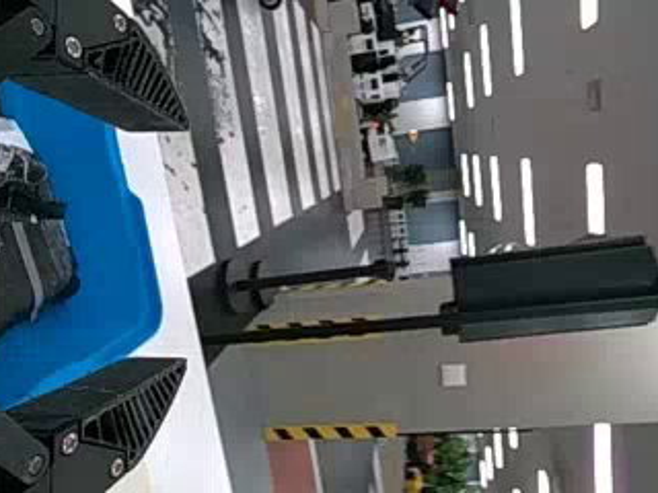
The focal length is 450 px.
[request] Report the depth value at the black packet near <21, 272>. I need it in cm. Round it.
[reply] About 31 cm.
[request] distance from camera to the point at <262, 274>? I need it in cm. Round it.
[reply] About 301 cm.
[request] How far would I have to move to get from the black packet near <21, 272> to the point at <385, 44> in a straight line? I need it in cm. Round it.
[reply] About 996 cm.
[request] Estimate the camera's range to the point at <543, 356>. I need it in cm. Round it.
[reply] About 235 cm.
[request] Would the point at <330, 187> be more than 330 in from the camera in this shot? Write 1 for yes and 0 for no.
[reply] 0
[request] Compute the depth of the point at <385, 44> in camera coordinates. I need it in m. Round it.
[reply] About 9.20 m.
